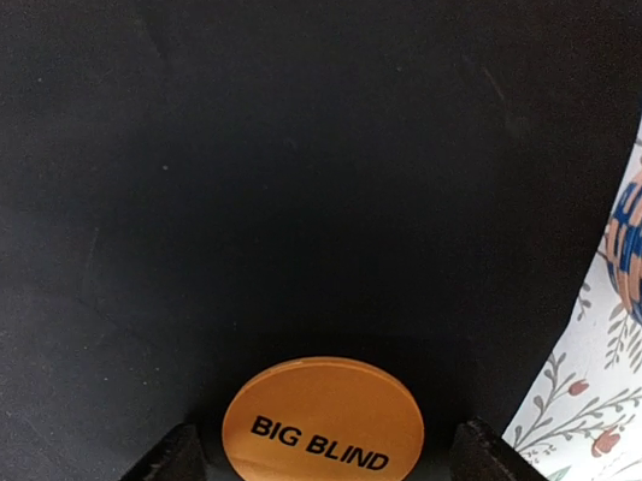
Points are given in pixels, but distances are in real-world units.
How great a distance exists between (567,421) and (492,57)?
98 mm

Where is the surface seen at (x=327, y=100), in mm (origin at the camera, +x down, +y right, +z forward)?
(-26, 1, 74)

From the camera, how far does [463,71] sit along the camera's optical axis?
7.2cm

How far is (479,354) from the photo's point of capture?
0.285 feet

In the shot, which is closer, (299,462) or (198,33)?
(198,33)

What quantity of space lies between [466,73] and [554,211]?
0.035 meters

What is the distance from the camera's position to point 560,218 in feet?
0.259

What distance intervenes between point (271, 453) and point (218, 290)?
0.142 feet

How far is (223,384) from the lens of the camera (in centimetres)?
8.9

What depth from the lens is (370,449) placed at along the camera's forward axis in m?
0.090

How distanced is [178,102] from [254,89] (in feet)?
0.050

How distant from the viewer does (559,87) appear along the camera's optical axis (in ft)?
0.236

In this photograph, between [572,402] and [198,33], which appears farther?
[572,402]

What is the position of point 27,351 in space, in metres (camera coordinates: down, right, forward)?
(0.030, -0.079, 0.089)

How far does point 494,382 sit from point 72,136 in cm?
11.1

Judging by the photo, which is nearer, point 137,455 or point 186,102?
point 186,102

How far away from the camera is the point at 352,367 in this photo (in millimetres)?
85

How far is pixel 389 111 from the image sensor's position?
2.91 inches

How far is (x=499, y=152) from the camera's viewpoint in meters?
0.076

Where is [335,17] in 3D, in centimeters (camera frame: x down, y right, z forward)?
(-4.2, 0.3, 7.0)

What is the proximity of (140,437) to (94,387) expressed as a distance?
18 mm
